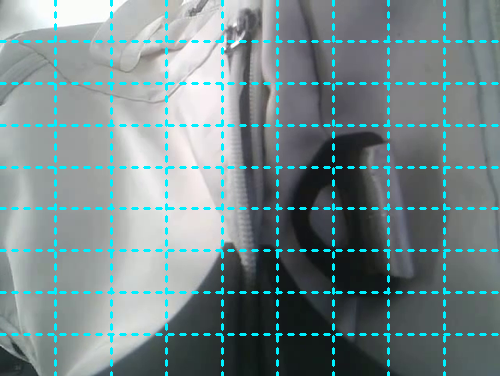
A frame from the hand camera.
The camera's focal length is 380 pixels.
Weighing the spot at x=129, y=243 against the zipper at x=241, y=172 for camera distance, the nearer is the zipper at x=241, y=172.
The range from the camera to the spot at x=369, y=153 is 117 millimetres.
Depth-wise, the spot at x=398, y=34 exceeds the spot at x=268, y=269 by 26 millimetres.
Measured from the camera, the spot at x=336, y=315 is 125 millimetres away.
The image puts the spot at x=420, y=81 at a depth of 121 millimetres.
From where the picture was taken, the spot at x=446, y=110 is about 115 millimetres away.
